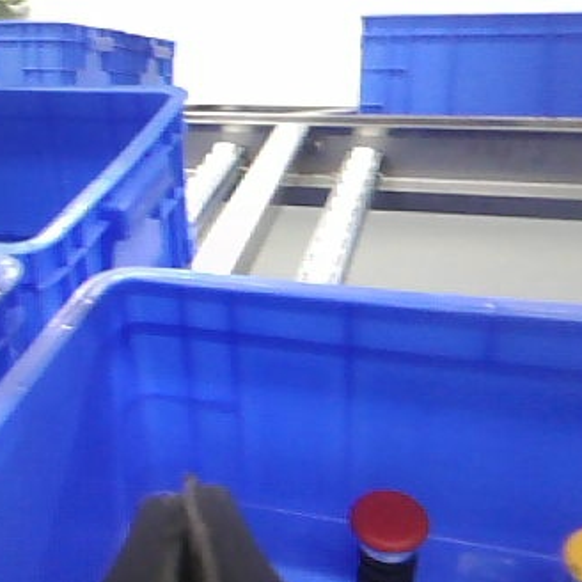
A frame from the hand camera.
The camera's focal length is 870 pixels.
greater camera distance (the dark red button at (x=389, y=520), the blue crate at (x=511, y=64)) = blue crate
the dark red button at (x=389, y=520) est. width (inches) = 1.5
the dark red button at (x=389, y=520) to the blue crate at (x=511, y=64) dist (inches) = 44.6
